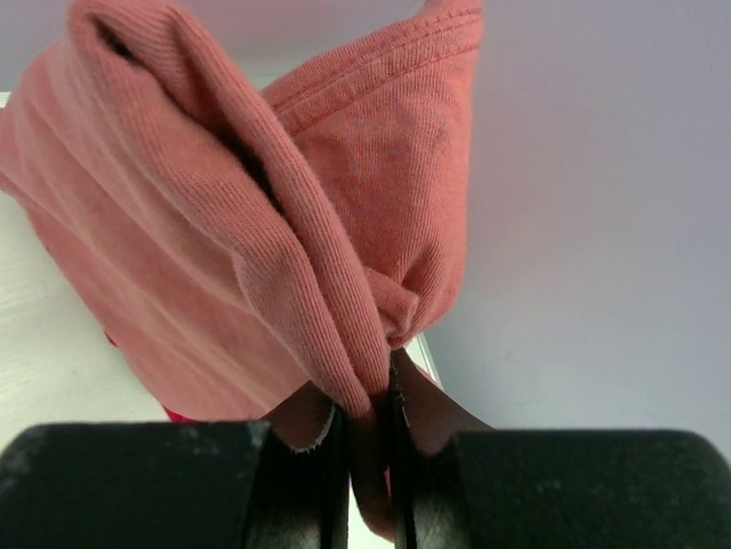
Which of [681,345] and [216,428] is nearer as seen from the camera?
[216,428]

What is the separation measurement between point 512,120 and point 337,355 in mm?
331

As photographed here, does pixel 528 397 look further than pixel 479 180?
Yes

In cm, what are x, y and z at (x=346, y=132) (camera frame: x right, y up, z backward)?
(-0.7, 3.6, -10.8)

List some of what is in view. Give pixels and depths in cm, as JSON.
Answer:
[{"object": "dusty salmon-red t-shirt", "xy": [229, 217], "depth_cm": 8.6}]

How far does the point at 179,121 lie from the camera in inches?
3.36

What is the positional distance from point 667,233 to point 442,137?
274 mm

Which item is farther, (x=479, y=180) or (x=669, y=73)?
(x=479, y=180)

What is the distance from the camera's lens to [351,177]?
0.113 meters

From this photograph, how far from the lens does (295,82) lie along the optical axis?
10.2cm

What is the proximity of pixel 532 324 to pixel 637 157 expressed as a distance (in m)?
0.168

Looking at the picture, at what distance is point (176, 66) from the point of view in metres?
0.083

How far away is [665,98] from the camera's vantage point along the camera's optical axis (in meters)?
0.286

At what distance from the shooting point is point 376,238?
0.118 meters

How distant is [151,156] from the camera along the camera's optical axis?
8.4cm

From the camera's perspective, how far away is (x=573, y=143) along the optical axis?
33.6 centimetres

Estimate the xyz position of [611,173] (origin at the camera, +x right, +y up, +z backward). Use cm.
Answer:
(17.2, 7.9, -32.4)
